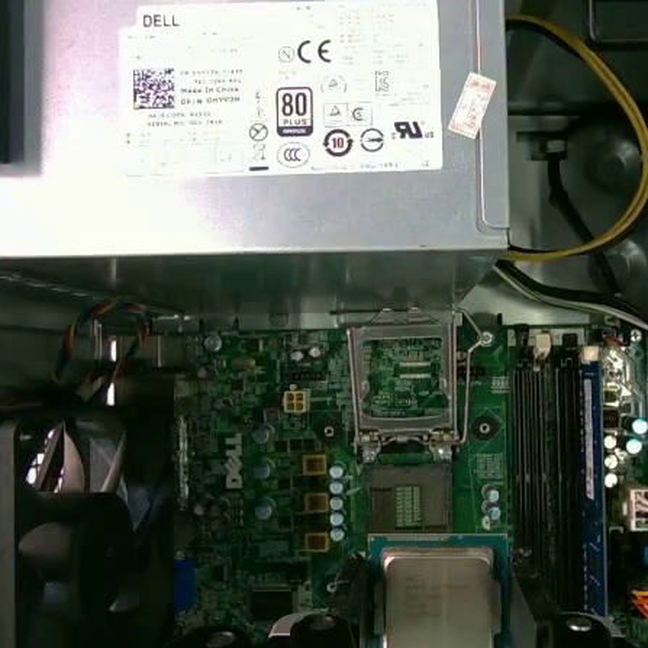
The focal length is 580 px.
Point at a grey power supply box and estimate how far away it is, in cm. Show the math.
Pixel: (234, 131)
Opposite edges: (21, 156), (506, 156)
Span in pixels = 506 − 21 = 485 px
Actual span ≈ 11.8 cm
Depth = focal length × actual span / span in pixels = 580 × 11.8 / 485 = 14.1 cm
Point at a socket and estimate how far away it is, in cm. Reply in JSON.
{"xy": [409, 500], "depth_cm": 27.6}
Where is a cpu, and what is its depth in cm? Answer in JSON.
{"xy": [438, 606], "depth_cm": 14.9}
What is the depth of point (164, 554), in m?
0.22
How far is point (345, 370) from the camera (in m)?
0.28
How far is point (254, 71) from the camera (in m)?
0.14
